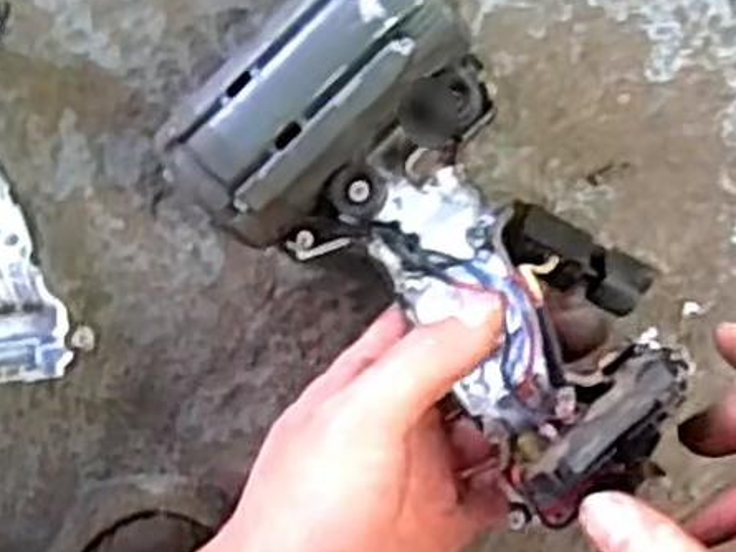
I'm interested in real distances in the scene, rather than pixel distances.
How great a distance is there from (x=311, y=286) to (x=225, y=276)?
0.036 m

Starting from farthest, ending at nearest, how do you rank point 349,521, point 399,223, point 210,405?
point 210,405, point 399,223, point 349,521

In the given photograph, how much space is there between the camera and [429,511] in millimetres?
431

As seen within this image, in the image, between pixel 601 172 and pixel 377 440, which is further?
pixel 601 172

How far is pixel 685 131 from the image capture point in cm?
47.1

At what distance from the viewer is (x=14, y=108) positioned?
464mm

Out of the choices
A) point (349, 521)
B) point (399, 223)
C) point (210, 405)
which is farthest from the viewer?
point (210, 405)

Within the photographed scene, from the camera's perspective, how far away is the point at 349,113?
0.399 metres

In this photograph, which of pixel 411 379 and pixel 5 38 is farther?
pixel 5 38

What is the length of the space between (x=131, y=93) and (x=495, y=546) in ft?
0.805

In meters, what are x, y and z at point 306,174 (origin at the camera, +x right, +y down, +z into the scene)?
(-0.022, -0.036, 0.407)

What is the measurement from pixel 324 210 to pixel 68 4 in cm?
13.8

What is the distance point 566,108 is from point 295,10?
129 millimetres

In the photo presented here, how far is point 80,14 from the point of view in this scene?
1.499 feet

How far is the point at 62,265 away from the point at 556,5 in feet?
0.748

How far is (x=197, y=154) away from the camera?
1.310 feet

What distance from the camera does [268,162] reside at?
0.400 metres

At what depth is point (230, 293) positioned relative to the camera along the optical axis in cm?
48.1

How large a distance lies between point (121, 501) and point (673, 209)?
0.827 ft

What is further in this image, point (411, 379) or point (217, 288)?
point (217, 288)

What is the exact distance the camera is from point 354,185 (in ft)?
1.368

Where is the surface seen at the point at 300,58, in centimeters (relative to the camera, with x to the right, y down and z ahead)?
(-2.3, -7.5, 39.5)

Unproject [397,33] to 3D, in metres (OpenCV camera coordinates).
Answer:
(0.010, -0.083, 0.393)
